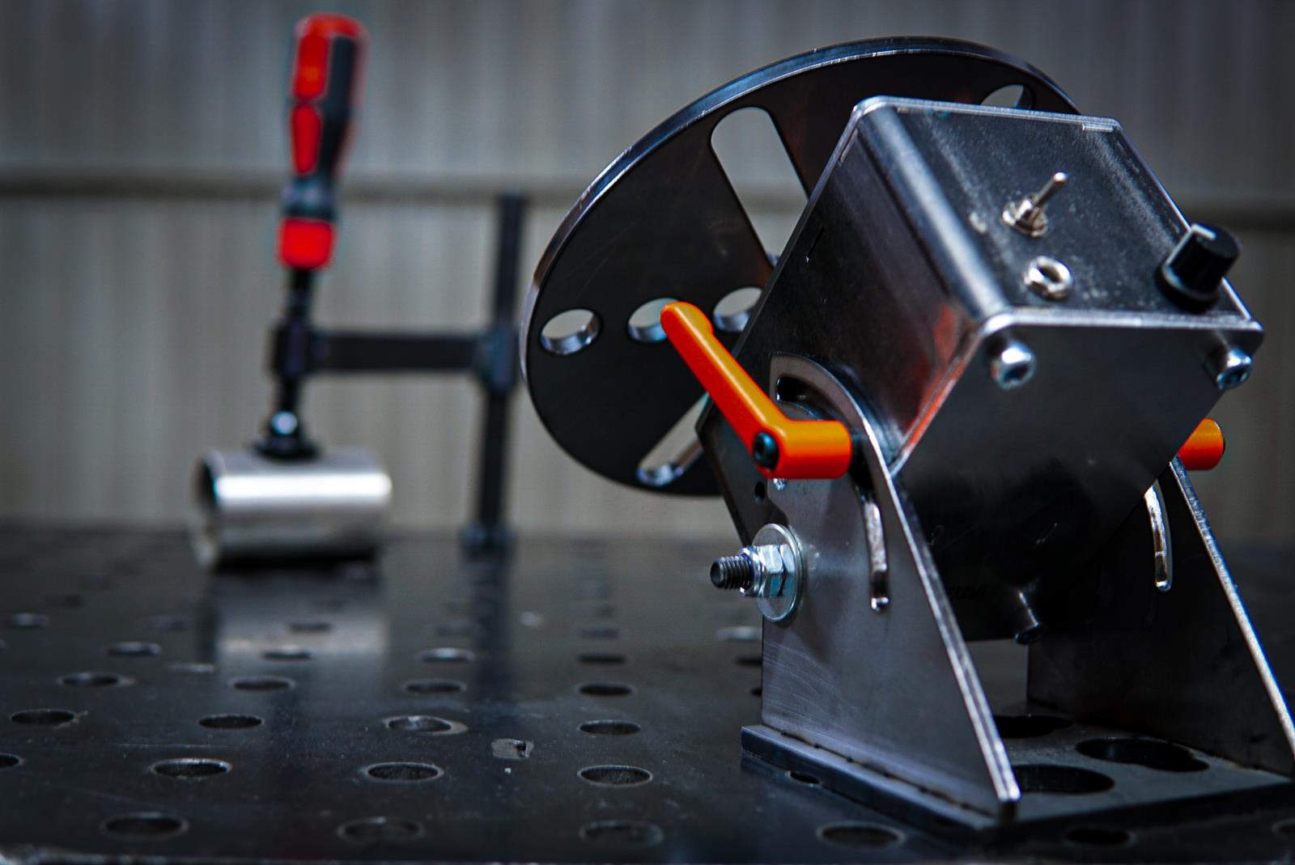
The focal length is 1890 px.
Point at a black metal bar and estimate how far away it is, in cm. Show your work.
Location: (498, 386)
Endpoints: (487, 552), (513, 194)
Span in the image = sqrt((513 - 487)^2 + (552 - 194)^2) = 359 px
Actual span: about 18.4 cm
Distance = focal length * actual span / span in the image = 1890 * 18.4 / 359 = 96.9 cm
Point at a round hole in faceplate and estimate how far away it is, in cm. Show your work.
Location: (1143, 754)
Endpoints: (1076, 744), (1207, 764)
Span in the image = sqrt((1207 - 1076)^2 + (764 - 744)^2) = 133 px
Actual span: about 3.3 cm
Distance = focal length * actual span / span in the image = 1890 * 3.3 / 133 = 46.9 cm
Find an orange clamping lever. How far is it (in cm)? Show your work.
Location: (755, 407)
Endpoints: (660, 314), (838, 477)
Span in the image = sqrt((838 - 660)^2 + (477 - 314)^2) = 241 px
Actual span: about 5.7 cm
Distance = focal length * actual span / span in the image = 1890 * 5.7 / 241 = 44.7 cm
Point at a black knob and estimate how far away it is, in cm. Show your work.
Location: (1198, 265)
Endpoints: (1173, 301), (1223, 230)
Span in the image = sqrt((1223 - 1173)^2 + (301 - 230)^2) = 87 px
Actual span: about 1.9 cm
Distance = focal length * actual span / span in the image = 1890 * 1.9 / 87 = 41.3 cm
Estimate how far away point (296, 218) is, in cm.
88.0
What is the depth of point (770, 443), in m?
0.437
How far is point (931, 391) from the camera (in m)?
0.422
